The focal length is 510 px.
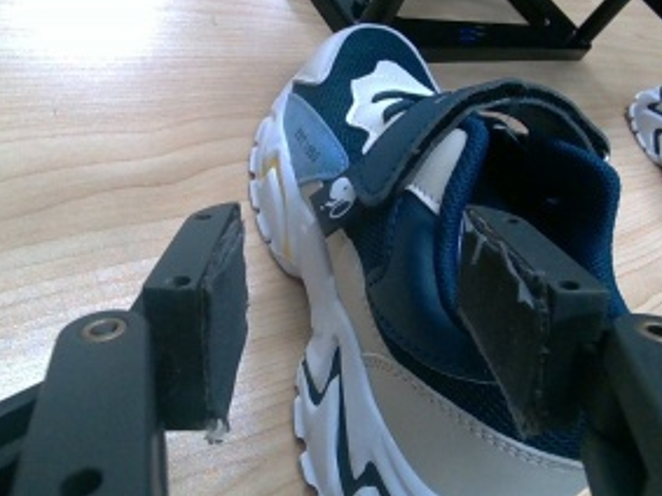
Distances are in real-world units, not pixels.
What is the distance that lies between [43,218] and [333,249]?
9.8 centimetres

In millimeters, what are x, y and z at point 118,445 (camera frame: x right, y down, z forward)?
(-23, 21, 53)

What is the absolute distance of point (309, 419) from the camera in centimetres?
15.7

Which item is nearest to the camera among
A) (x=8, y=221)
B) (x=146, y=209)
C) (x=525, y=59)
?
(x=8, y=221)

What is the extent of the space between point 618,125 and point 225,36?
0.318 m

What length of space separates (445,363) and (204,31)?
21.9 cm

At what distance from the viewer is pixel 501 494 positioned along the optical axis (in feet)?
0.403

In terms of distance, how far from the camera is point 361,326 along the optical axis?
0.143 meters

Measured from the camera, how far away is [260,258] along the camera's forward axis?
19.5 cm

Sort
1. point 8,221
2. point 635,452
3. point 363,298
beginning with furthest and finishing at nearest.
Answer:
point 8,221, point 363,298, point 635,452

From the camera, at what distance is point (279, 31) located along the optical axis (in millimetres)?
282

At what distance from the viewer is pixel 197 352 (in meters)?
0.079

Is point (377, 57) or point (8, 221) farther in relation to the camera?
point (377, 57)

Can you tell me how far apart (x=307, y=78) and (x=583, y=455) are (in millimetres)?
170

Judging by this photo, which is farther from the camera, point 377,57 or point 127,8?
point 127,8

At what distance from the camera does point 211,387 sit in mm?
82

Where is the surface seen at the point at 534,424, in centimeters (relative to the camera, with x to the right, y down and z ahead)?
(3.2, 2.8, 8.1)

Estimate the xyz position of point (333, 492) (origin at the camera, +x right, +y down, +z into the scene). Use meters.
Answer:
(0.001, 0.071, 0.147)

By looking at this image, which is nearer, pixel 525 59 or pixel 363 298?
pixel 363 298

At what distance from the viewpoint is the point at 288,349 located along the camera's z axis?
0.179m

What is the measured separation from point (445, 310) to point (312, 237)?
2.90 inches

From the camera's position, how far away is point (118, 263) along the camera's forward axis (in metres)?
0.170

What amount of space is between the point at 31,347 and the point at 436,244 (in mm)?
119
